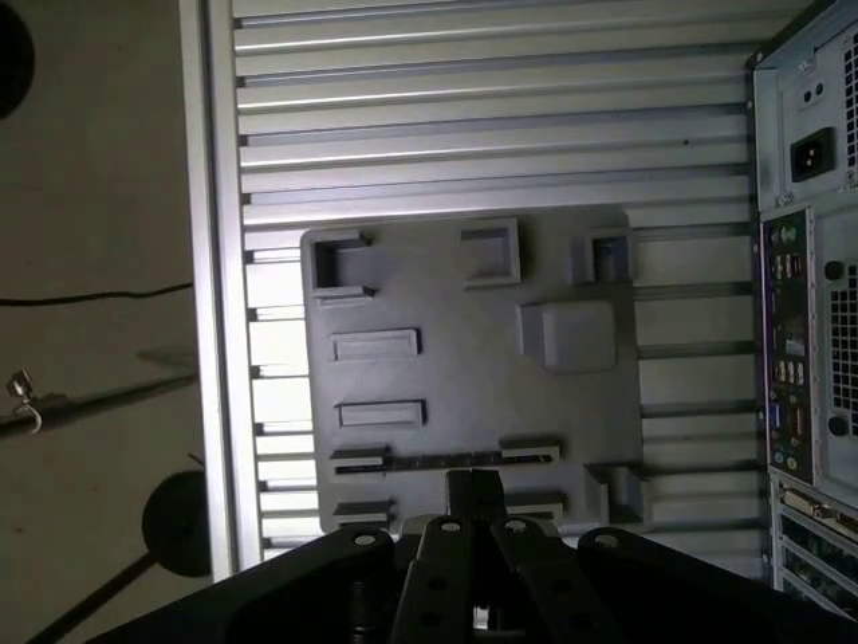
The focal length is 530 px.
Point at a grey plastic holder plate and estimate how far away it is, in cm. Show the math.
Location: (472, 342)
Edges: (312, 385), (635, 362)
Span in pixels = sqrt((635 - 312)**2 + (385 - 362)**2) = 324 px
Actual span ~ 21.4 cm
Depth = focal length * actual span / span in pixels = 530 * 21.4 / 324 = 35.0 cm
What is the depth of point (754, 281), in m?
0.346
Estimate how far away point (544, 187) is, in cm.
35.2
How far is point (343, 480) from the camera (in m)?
0.332
